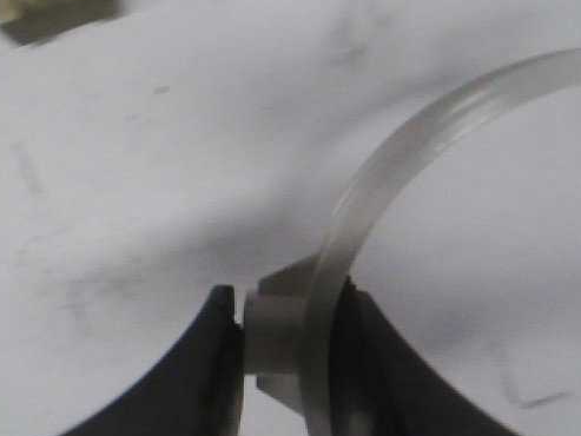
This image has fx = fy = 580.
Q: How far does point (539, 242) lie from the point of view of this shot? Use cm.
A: ~20.1 centimetres
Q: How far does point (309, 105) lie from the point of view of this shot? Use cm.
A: ~19.7 centimetres
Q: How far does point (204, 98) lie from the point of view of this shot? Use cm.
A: ~19.8 centimetres
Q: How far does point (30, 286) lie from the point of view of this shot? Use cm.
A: ~20.7 centimetres
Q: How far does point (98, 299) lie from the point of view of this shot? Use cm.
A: ~20.7 centimetres
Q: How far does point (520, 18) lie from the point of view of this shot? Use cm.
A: ~19.2 centimetres
